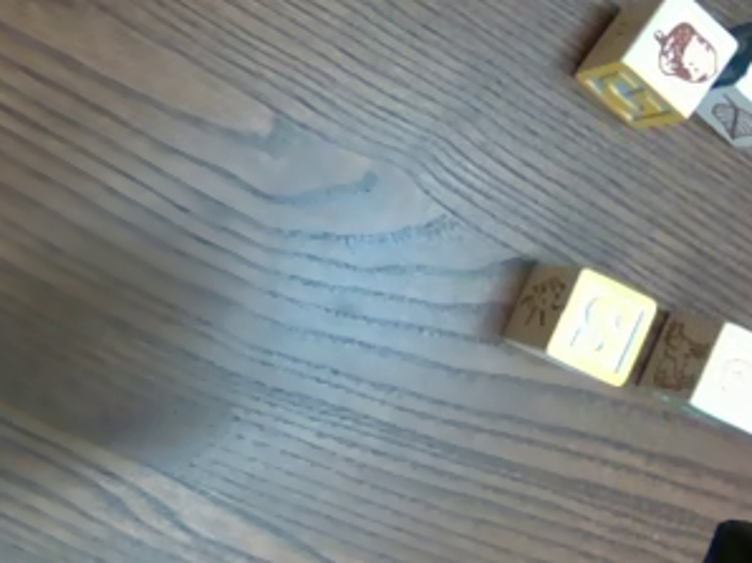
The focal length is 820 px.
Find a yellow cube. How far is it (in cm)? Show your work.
Position in the image: (584, 316)
Opposite edges: (520, 293), (641, 344)
Size in pixels = √((641 - 520)² + (344 - 293)²) = 131 px
Real size ≈ 4.1 cm
Depth = focal length × real size / size in pixels = 820 × 4.1 / 131 = 25.7 cm
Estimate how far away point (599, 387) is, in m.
0.299
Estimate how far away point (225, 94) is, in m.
0.267
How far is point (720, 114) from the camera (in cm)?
28.8
